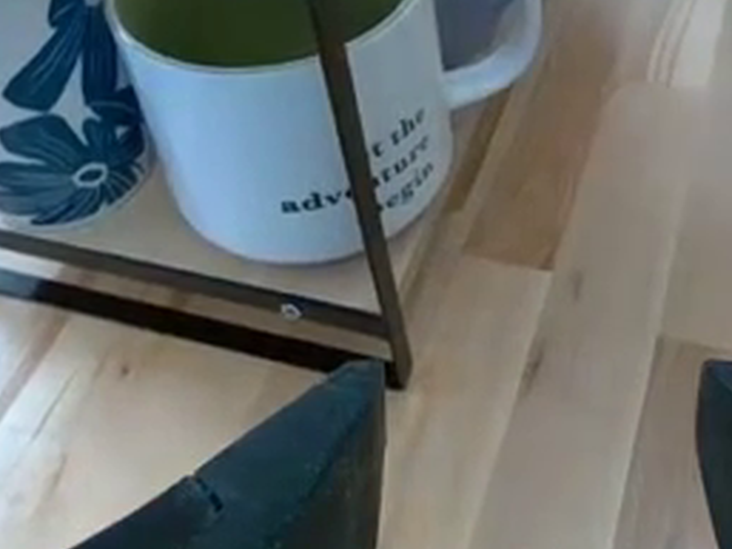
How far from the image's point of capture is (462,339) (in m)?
0.344

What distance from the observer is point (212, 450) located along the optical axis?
33.2 centimetres

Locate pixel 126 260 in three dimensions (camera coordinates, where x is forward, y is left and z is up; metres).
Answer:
(0.331, 0.081, 0.005)

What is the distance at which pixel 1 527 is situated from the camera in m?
0.326

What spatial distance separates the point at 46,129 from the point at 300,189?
3.41 inches

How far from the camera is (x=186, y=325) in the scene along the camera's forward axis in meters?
0.367

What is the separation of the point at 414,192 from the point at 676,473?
0.127 metres

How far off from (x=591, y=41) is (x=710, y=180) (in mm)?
105

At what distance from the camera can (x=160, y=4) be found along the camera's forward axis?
0.905 feet

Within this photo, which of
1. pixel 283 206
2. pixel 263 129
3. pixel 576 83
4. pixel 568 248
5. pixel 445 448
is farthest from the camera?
pixel 576 83

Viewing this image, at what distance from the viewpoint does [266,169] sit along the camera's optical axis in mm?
272

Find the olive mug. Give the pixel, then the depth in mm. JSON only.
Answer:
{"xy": [280, 66], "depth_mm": 243}

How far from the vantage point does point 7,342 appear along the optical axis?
0.374m

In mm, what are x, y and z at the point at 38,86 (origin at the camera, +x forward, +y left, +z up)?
(289, 98, 57)

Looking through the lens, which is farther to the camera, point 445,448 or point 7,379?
point 7,379

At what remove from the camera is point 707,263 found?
348 mm

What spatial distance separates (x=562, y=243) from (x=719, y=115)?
10.3 cm

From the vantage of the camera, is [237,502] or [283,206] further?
[283,206]
